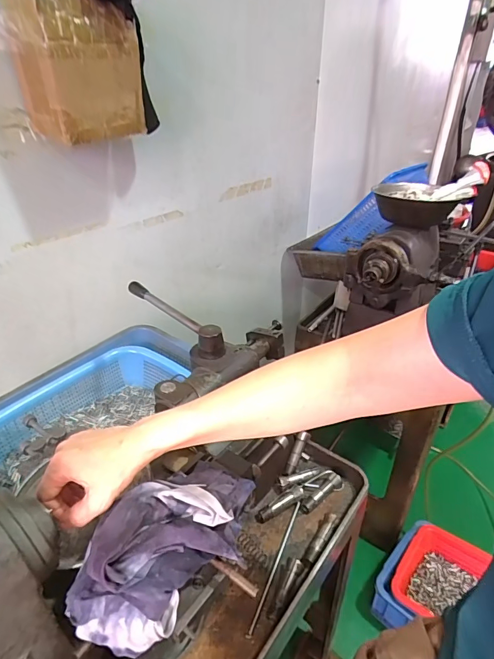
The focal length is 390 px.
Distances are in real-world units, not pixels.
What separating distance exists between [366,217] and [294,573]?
1.000 m

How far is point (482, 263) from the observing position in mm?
1233

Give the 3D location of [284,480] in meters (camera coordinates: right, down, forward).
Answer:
(0.060, 0.243, 0.620)

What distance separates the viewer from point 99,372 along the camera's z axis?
730 mm

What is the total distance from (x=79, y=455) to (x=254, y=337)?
0.996 ft

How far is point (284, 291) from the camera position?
4.841 feet

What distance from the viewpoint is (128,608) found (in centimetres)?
29.8

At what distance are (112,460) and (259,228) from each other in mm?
920

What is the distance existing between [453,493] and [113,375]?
3.866ft

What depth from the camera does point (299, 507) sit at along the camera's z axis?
23.62 inches

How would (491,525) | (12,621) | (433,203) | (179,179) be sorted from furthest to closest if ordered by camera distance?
(491,525) → (179,179) → (433,203) → (12,621)

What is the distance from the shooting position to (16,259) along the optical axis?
0.674 m

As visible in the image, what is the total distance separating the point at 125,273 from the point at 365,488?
637 millimetres

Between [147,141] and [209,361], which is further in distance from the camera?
[147,141]

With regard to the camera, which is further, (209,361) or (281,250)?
(281,250)

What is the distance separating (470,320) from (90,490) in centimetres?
33.2

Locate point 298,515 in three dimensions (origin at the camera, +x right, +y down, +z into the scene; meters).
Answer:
(0.079, 0.286, 0.595)

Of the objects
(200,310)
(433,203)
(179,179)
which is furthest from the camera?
(200,310)

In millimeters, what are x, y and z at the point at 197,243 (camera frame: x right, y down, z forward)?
(-127, -218, 1000)

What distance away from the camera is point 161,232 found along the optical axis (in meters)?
0.903

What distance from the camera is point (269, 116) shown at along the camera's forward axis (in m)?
1.095

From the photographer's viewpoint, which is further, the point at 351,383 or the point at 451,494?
the point at 451,494

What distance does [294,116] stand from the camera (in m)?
1.173
